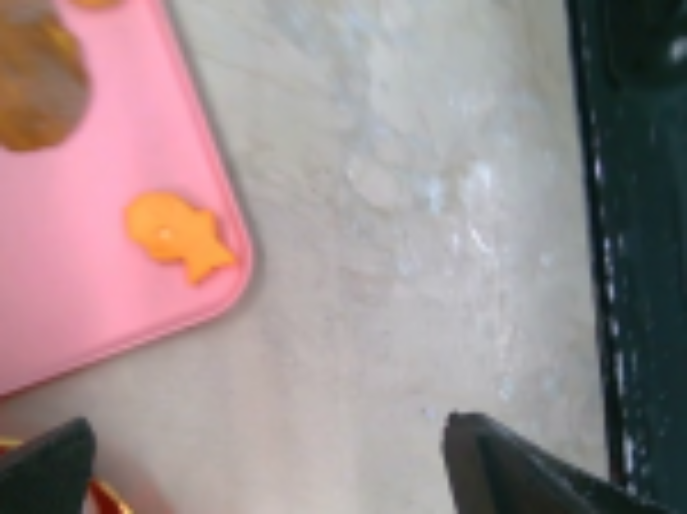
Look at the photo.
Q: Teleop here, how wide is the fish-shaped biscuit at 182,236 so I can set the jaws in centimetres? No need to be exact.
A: 3cm
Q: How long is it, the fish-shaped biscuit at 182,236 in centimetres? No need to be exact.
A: 6cm
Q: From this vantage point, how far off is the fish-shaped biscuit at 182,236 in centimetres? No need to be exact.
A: 33cm
